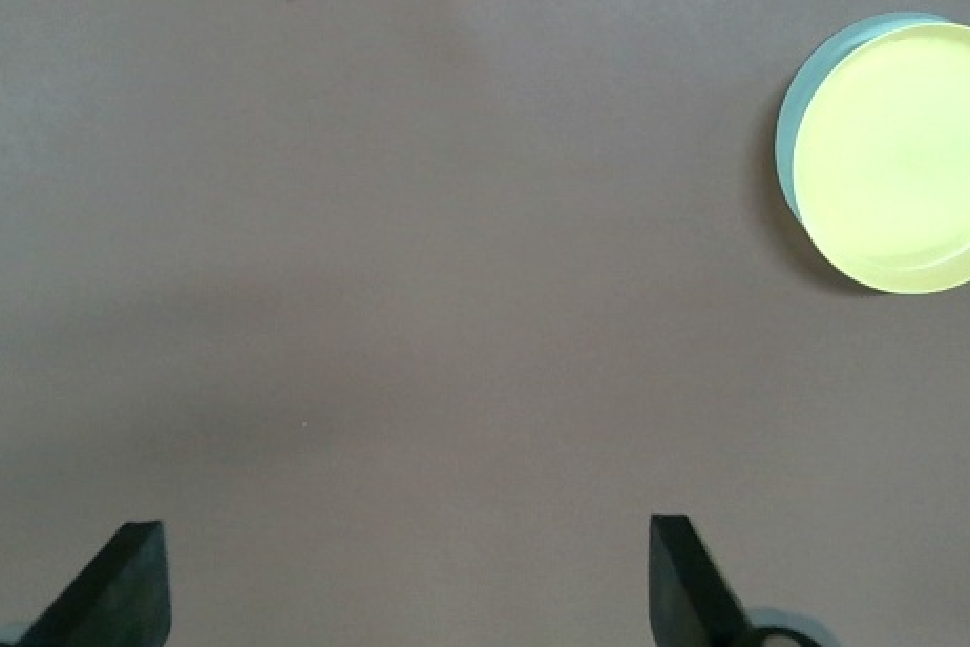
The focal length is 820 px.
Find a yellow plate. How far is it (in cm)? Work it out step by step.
Position in the image: (926, 133)
Endpoints: (924, 24), (924, 293)
Size in the image = 293 - 24 = 269 px
True size ~ 18.9 cm
Depth = focal length * true size / size in the image = 820 * 18.9 / 269 = 57.6 cm
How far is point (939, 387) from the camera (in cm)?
61.4
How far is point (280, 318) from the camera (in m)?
0.586
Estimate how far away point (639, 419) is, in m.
0.608
